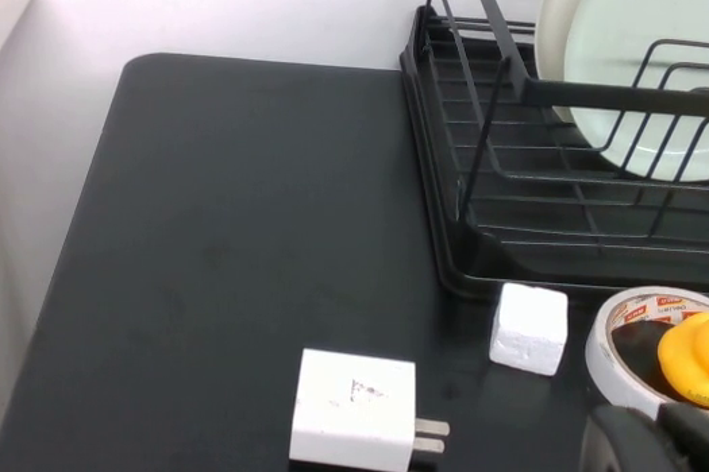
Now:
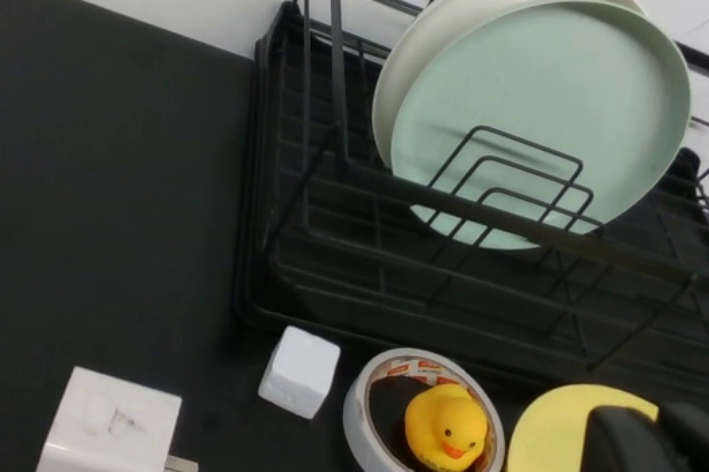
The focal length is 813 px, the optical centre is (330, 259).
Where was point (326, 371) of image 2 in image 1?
[558, 317]
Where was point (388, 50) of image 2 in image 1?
[532, 19]
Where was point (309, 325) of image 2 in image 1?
[526, 282]
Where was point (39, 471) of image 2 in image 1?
[292, 454]
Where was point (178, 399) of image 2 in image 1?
[411, 365]
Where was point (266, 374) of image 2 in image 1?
[494, 334]
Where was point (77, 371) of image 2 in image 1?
[307, 352]
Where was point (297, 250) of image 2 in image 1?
[492, 216]
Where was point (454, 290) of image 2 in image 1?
[673, 225]
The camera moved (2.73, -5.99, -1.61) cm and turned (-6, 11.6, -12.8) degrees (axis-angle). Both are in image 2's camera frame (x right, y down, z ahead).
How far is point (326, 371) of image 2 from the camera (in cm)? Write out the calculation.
Same point in image 1: (558, 317)
Lens distortion: small
With the camera's turn undone = (558, 317) rotated by (6, -11.6, 12.8) degrees = (380, 261)
Parallax in y = 261 - 371 = -110 px
Pixels from centre = 261 - 259 = 2 px
Depth = (focal length × move down - pixels from centre × move ahead) / parallax = (813 × (-5.99) - 2 × (-1.61)) / (-110) = (-4869.87 - (-3.22)) / (-110) = -4866.65 / (-110) = 44.2 cm
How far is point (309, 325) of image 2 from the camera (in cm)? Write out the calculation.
Same point in image 1: (526, 282)
Lens distortion: small
With the camera's turn undone = (526, 282) rotated by (6, -11.6, 12.8) degrees = (359, 221)
Parallax in y = 221 - 325 = -104 px
Pixels from centre = 221 - 259 = -38 px
Depth = (focal length × move down - pixels from centre × move ahead) / parallax = (813 × (-5.99) - (-38) × (-1.61)) / (-104) = (-4869.87 - 61.18) / (-104) = -4931.05 / (-104) = 47.4 cm
